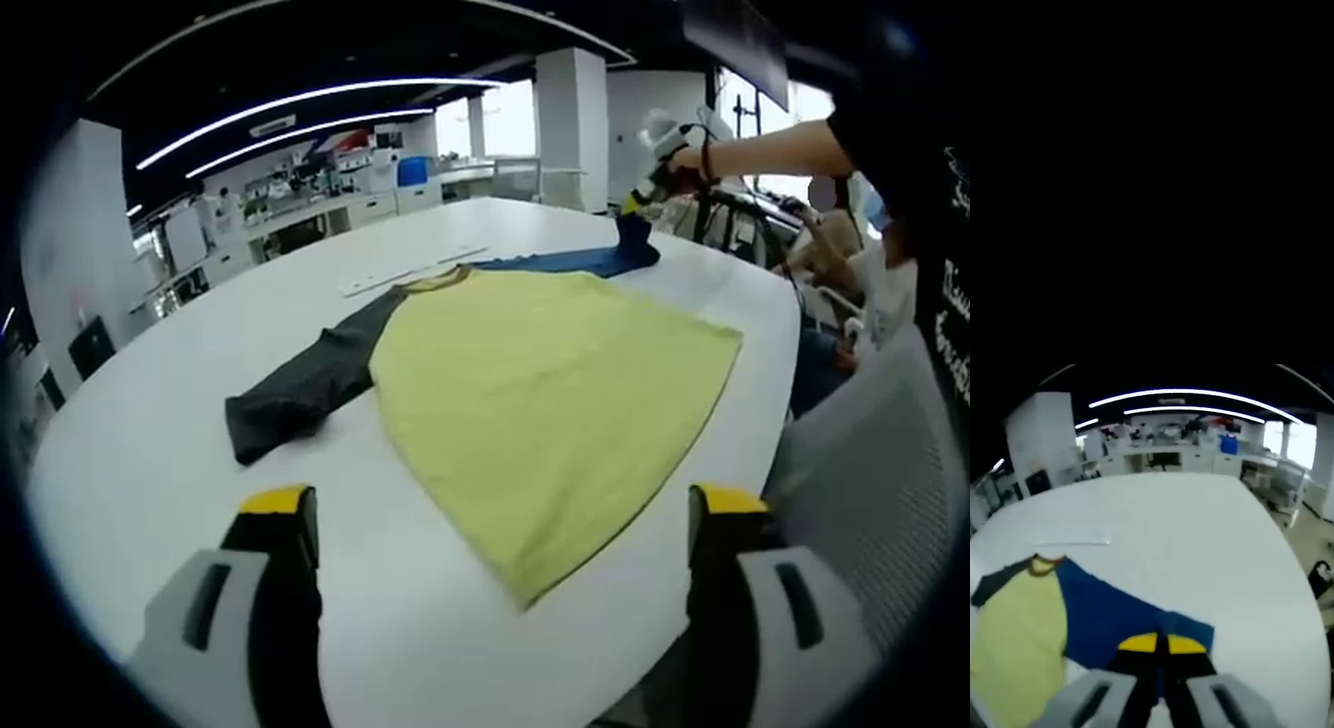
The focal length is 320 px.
Input: How far is the garment at (544, 400) from where the picture was taken, in centimeters?
Output: Somewhere near 26.7 cm.
Input: I want to know how far the surface at (563, 445) is from the garment at (544, 400). Use centimeters.
Output: roughly 4.9 cm
Input: From this vantage point, how far off is the surface at (528, 92), in centimeters?
Output: Looks like 441.4 cm.
Input: Less than 170 cm between the lens and the surface at (639, 151)? Write 1 for yes and 0 for no.
Output: 0
Input: distance camera the surface at (447, 289)
Use centimeters.
Output: Around 45.4 cm.
